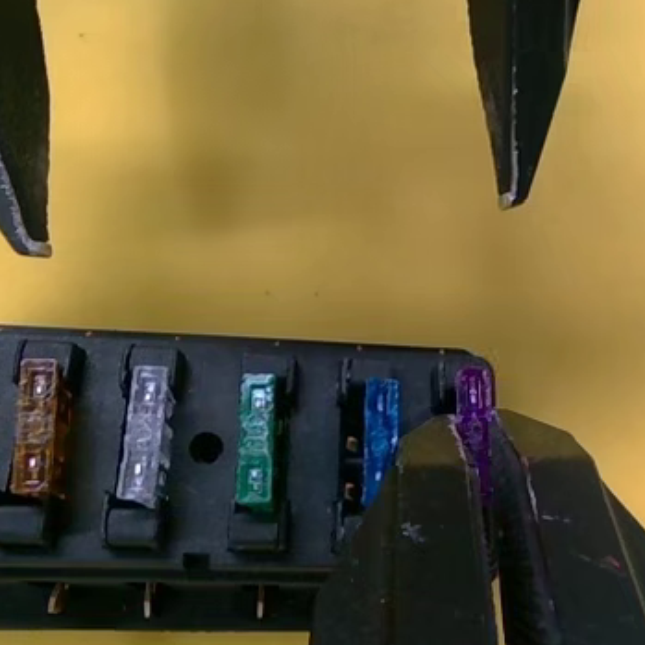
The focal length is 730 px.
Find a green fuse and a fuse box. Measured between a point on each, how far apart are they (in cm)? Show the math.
Green fuse: pixel (255, 403), depth ~ 10.6 cm
Fuse box: pixel (124, 479), depth ~ 10.0 cm
Gap across the image ~ 2.0 cm
Depth gap = 10.6 - 10.0 = 0.6 cm
Distance = sqrt(gap across the image**2 + depth gap**2) = sqrt(2.0**2 + 0.6**2) = 2.1 cm
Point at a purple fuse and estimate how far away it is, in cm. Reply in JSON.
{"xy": [474, 381], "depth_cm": 11.2}
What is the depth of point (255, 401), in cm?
10.6
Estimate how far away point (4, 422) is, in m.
0.104
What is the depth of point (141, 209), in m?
0.139
